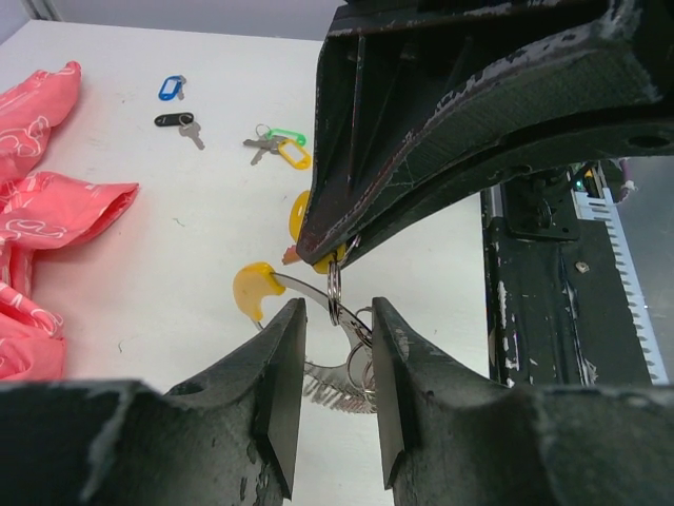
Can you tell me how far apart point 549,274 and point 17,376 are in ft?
1.400

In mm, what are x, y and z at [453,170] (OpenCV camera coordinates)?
(30, -23, 113)

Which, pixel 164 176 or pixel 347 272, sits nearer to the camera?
pixel 347 272

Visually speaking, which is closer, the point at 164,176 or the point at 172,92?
the point at 164,176

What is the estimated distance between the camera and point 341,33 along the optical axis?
0.123m

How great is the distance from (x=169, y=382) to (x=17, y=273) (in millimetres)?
161

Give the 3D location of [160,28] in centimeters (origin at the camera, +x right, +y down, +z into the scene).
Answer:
(-31.0, -37.8, 69.0)

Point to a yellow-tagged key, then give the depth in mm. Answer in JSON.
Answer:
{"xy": [282, 146], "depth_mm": 478}

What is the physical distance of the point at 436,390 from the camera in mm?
71

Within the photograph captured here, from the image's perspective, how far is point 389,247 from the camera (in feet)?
1.312

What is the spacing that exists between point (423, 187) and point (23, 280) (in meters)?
0.379

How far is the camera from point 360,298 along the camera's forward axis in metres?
0.367

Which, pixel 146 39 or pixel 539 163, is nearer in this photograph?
pixel 539 163

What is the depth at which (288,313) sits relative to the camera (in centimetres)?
12.4

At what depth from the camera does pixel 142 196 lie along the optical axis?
1.435ft

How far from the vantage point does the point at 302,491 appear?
281 mm

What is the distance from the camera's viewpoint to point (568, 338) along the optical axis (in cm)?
34.3

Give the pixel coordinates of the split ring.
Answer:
(333, 290)

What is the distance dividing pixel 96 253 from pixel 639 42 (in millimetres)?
439
